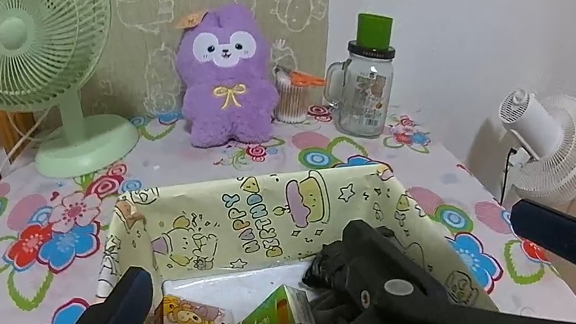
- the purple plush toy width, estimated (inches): 4.8
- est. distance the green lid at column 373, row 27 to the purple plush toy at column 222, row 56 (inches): 8.4
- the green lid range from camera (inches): 15.8
